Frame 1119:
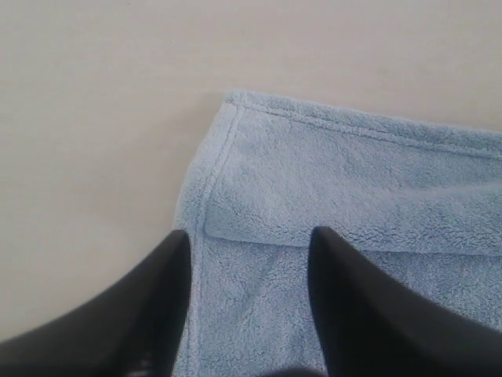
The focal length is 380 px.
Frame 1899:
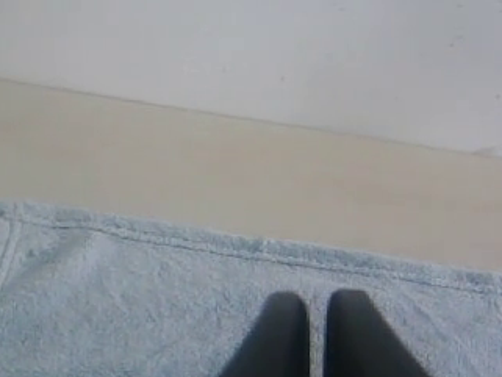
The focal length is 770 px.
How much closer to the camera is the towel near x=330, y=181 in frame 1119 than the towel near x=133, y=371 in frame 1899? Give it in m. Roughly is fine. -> 0.13
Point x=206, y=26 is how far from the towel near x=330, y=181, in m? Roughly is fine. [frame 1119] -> 0.21
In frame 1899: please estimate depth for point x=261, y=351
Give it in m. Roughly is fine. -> 0.10
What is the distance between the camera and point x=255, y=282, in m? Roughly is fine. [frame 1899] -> 0.51
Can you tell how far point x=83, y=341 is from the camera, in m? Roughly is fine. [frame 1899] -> 0.44
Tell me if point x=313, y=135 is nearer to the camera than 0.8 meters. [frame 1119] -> Yes.
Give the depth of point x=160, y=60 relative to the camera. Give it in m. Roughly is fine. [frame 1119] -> 0.38
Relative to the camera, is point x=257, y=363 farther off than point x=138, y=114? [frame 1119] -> No.
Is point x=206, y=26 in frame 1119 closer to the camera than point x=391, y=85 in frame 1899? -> Yes.
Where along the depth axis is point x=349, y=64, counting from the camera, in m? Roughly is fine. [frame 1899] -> 0.67
